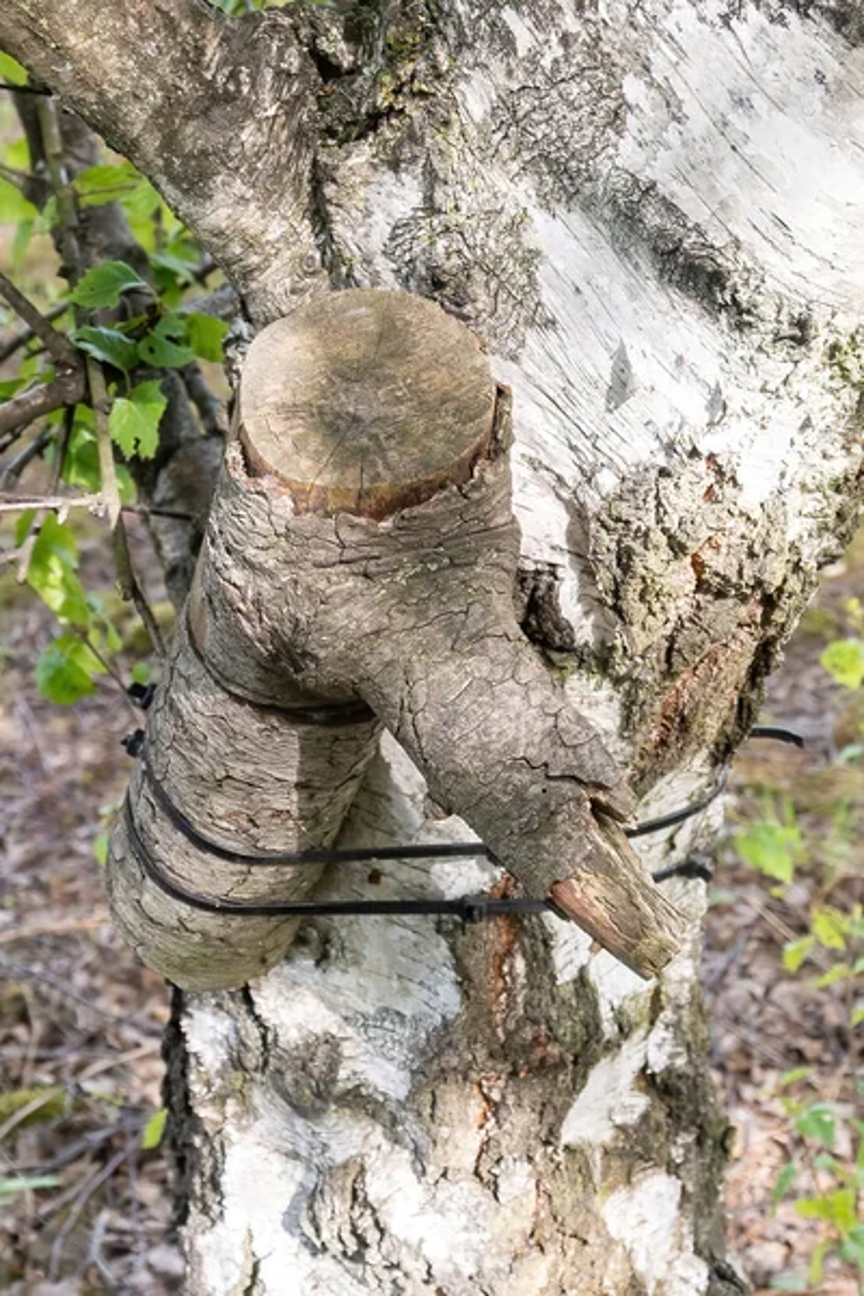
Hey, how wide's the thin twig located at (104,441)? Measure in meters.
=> 0.005 meters
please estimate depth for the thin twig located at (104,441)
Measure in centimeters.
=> 75.8 centimeters
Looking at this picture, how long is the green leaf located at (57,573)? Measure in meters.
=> 0.047 meters
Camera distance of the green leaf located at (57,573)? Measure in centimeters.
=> 82.3 centimeters
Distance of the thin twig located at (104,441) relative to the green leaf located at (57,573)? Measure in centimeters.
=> 8.9 centimeters
